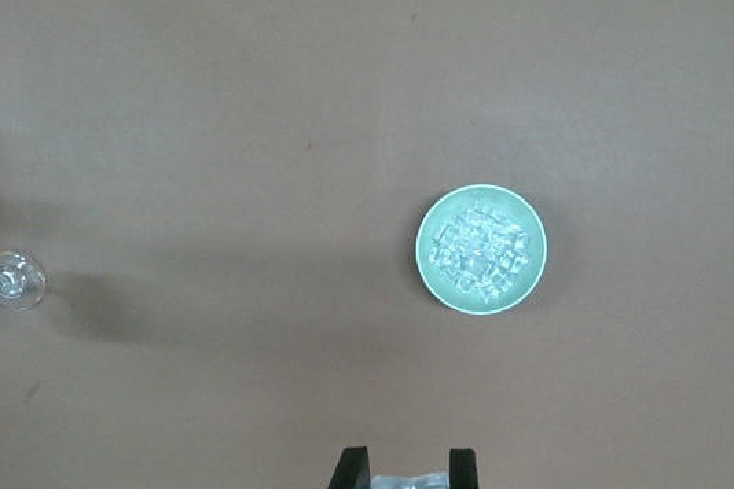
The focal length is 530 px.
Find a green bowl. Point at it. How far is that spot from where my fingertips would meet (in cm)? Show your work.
Where the fingertips would meet: pixel (408, 477), depth ≈ 16.4 cm
Green bowl: pixel (447, 212), depth ≈ 57.3 cm
Ahead = object depth - fingertip depth = 57.3 - 16.4 = 40.9 cm
Right of the fingertips ≈ 1.5 cm
Down from the fingertips ≈ -13.7 cm
Straight-line distance = √(ahead² + right² + down²) = √(40.9² + 1.5² + (-13.7)²) = 43.2 cm
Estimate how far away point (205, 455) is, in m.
0.653
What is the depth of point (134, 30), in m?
0.568
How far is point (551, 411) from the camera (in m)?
0.637
